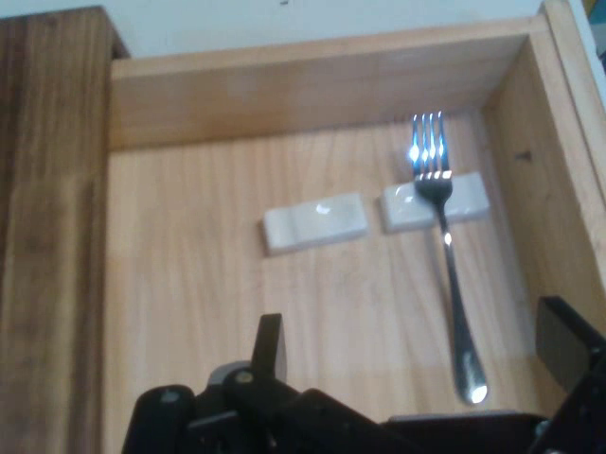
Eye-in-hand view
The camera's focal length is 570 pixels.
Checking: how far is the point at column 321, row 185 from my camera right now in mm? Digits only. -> 446
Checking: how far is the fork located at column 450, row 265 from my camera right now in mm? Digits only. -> 412
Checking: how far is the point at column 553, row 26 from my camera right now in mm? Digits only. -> 385
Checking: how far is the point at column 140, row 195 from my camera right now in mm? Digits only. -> 450
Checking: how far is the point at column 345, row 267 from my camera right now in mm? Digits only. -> 422
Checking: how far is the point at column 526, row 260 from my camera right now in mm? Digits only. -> 410
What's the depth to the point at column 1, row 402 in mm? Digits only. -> 288
